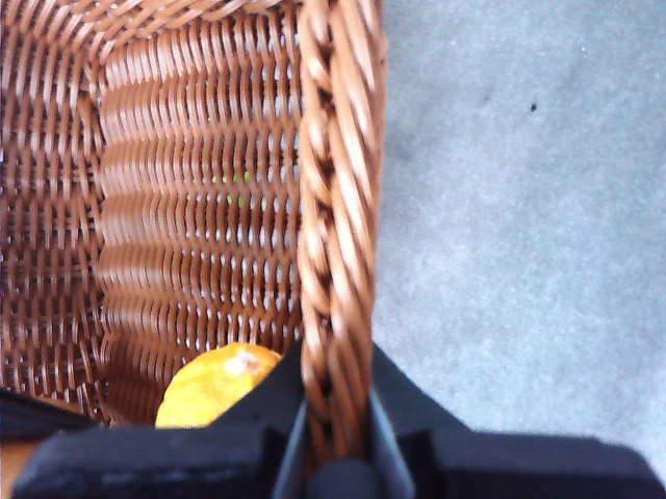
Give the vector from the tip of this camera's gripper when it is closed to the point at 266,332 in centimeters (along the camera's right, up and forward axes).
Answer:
(-2.8, -0.6, 4.5)

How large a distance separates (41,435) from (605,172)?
262 millimetres

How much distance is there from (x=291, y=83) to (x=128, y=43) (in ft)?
0.323

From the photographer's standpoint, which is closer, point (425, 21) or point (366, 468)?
point (366, 468)

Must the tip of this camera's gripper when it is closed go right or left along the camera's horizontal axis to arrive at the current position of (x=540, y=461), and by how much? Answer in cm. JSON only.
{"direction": "right", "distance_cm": 2.3}

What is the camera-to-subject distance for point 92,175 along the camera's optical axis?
0.789 ft

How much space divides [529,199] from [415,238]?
0.061m

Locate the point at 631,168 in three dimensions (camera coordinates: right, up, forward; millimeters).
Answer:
(129, 35, 210)

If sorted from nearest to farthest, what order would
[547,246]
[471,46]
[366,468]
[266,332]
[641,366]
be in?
[366,468] < [266,332] < [641,366] < [547,246] < [471,46]

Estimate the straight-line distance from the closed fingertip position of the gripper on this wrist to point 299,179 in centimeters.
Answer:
6.6

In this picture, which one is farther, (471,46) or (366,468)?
(471,46)

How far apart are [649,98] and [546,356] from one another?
125 millimetres

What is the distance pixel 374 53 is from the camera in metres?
0.088

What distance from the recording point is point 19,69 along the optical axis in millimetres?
217

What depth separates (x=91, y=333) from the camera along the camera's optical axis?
0.239 metres

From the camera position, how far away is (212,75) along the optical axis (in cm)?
19.3

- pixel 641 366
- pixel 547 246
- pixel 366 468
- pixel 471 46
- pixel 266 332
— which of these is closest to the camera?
pixel 366 468

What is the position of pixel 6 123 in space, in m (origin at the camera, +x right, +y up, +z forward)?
(-0.154, 0.058, 0.216)

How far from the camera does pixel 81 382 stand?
0.235 metres

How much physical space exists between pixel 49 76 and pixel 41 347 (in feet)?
0.427

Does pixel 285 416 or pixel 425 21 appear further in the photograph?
pixel 425 21

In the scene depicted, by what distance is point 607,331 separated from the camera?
0.686 feet

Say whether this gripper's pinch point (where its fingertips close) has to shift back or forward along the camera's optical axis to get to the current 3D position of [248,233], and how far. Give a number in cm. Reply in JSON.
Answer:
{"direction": "forward", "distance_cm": 5.1}

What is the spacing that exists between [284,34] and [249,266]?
8.9 centimetres

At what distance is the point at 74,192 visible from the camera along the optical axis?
0.236 meters

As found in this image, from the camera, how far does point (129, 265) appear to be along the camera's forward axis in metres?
0.224

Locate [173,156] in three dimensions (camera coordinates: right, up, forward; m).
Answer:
(-0.073, 0.040, 0.206)
